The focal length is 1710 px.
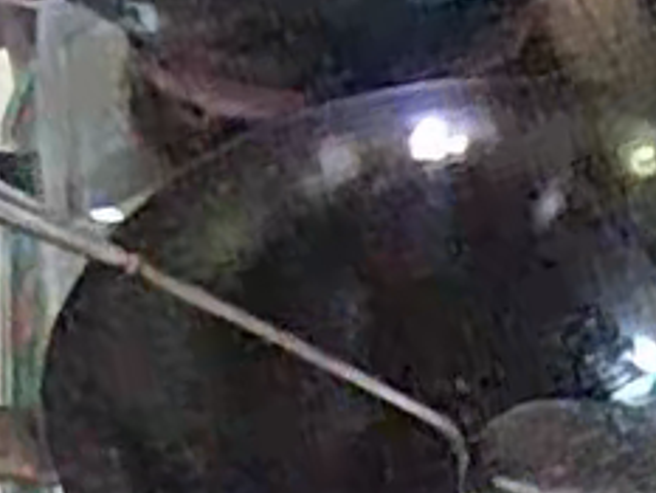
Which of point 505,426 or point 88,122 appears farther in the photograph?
point 88,122

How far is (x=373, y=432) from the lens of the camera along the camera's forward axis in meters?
0.734

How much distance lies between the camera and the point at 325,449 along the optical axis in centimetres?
72.1

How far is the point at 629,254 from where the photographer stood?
73.9 centimetres

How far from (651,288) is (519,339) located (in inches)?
2.50

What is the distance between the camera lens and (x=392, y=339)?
76.3cm

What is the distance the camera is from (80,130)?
120.0cm

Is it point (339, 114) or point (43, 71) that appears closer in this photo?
point (339, 114)

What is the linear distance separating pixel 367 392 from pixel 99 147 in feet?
1.687

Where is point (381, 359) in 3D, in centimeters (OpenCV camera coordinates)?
(2.4, 5.0, 76.2)

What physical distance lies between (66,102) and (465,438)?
542 millimetres

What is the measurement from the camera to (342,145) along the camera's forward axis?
2.631ft

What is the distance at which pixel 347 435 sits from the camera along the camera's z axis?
0.729m

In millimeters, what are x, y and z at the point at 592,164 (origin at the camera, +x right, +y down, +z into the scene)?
(116, -36, 746)

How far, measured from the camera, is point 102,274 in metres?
0.743

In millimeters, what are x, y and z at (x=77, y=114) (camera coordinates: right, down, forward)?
(-170, -91, 1193)

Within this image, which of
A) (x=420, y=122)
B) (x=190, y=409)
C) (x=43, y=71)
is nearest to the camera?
(x=190, y=409)

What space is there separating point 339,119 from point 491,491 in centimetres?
20.3

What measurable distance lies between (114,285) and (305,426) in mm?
101

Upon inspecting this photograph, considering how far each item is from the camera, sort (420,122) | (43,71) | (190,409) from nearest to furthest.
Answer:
(190,409) < (420,122) < (43,71)
